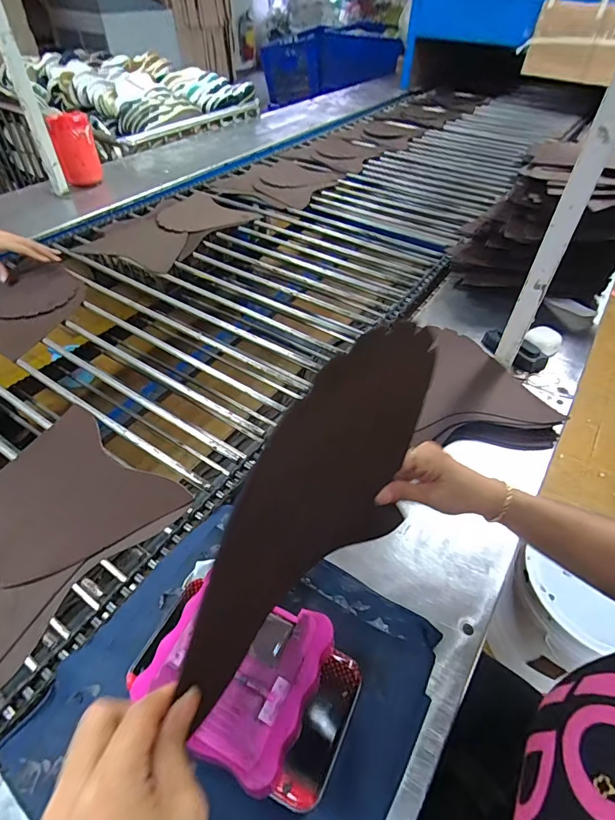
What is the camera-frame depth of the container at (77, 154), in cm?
122.7
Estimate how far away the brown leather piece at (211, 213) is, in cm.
116.5
